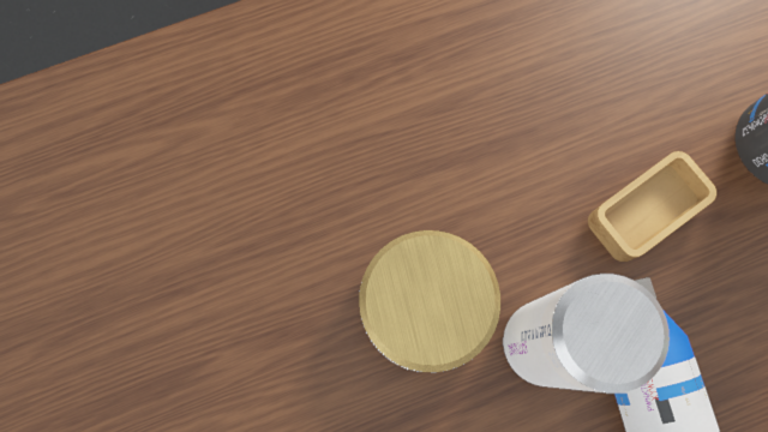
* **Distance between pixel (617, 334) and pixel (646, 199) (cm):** 17.5
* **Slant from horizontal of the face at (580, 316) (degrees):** 0
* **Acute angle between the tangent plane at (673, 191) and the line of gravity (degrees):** 90
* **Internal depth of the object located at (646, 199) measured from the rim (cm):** 1.8
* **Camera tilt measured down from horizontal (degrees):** 77
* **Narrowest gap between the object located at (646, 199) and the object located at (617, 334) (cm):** 4.7
